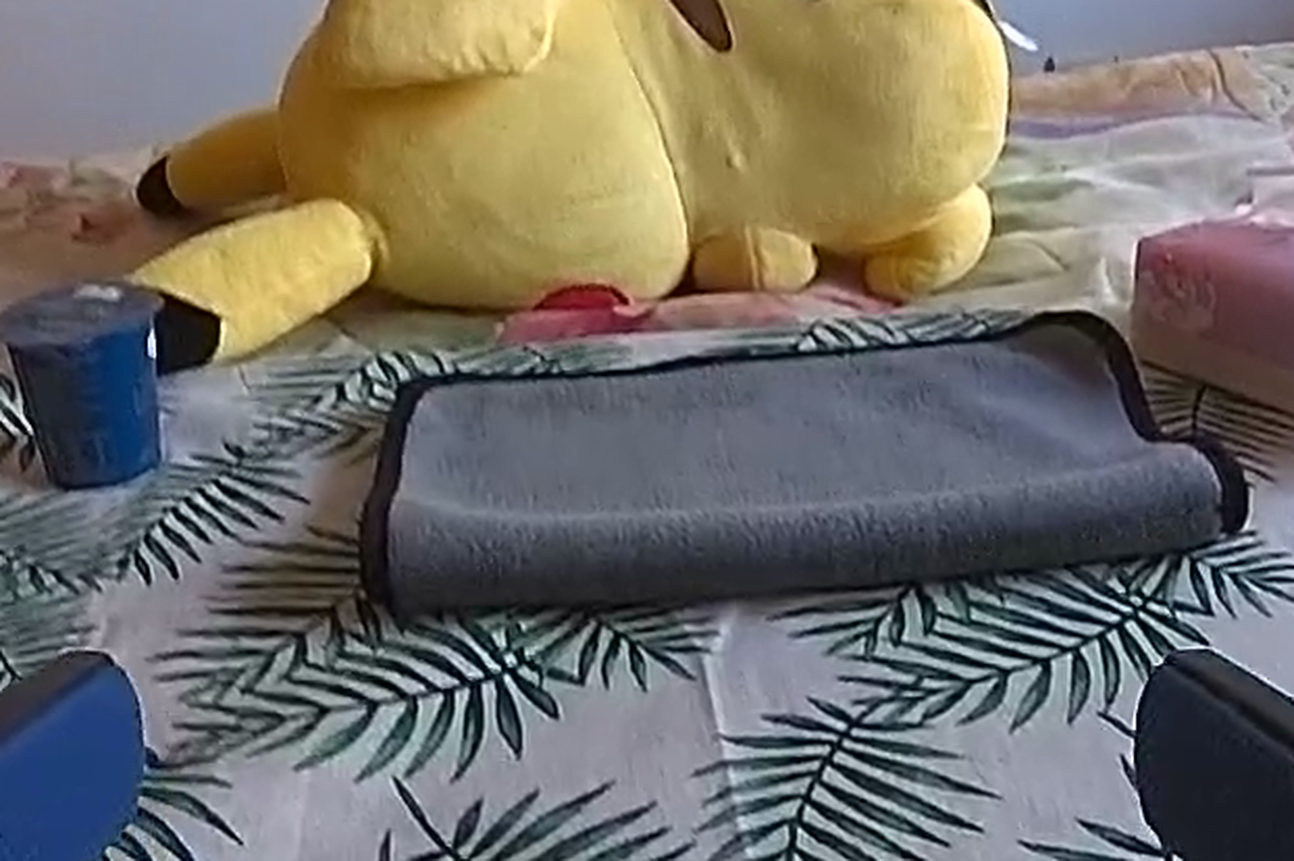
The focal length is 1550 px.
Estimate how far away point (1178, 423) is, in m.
0.592
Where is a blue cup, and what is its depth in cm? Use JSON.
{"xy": [88, 396], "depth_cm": 56.4}
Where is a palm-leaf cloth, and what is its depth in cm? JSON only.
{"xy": [635, 841], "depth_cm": 37.9}
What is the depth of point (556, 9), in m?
0.761
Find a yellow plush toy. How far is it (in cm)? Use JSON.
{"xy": [656, 159], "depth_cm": 77.8}
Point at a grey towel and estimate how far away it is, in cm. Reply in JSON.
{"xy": [804, 479], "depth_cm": 54.3}
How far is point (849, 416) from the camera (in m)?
0.591
